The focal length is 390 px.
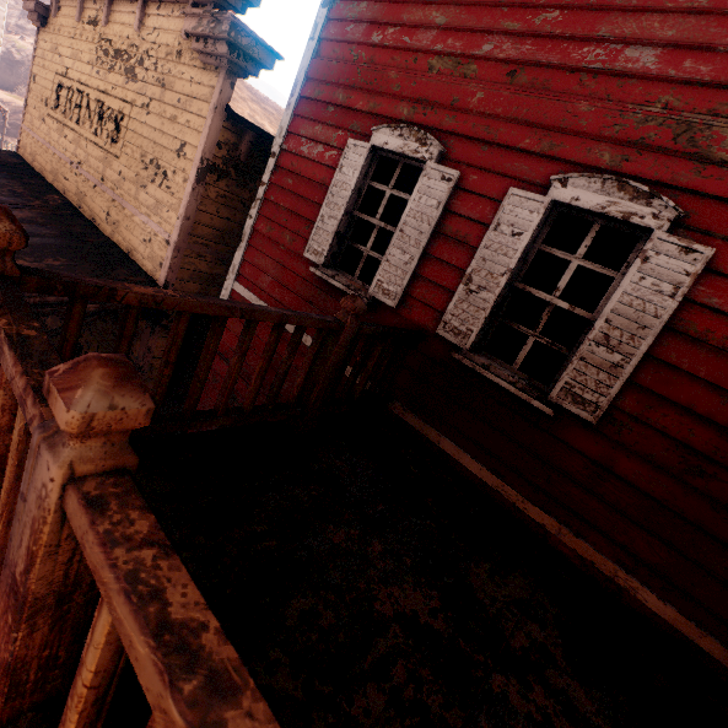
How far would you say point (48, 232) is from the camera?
7144 millimetres

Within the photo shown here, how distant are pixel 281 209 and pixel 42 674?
4.89 metres

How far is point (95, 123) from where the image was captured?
8244 millimetres

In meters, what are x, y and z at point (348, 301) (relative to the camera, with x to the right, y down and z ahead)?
(-0.11, -0.44, 2.73)

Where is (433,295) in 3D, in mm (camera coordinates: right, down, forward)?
(666, -663, 3721)

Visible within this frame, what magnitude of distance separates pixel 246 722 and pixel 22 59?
57790mm

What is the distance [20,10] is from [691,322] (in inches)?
2726

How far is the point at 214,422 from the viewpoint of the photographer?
7.69 feet

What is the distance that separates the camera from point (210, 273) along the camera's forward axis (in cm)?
695

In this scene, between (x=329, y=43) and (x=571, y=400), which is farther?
(x=329, y=43)

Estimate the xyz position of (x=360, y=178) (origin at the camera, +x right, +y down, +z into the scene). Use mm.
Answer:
(-39, -2006, 4193)

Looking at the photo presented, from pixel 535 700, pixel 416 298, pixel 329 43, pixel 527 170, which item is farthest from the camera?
pixel 329 43

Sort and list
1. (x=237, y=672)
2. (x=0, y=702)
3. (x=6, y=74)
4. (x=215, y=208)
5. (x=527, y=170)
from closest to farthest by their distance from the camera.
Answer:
1. (x=237, y=672)
2. (x=0, y=702)
3. (x=527, y=170)
4. (x=215, y=208)
5. (x=6, y=74)

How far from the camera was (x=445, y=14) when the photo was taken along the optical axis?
3672 mm

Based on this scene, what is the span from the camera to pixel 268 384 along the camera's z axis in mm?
5118

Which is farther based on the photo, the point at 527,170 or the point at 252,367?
the point at 252,367

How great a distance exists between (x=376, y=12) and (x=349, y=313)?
3.69m

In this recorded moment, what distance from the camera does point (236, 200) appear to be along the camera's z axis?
21.7 ft

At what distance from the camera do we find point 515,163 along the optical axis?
3284 mm

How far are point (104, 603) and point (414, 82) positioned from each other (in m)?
4.61

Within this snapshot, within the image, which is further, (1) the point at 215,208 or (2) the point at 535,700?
(1) the point at 215,208

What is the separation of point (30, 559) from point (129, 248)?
7862 millimetres

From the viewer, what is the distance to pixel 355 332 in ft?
9.33
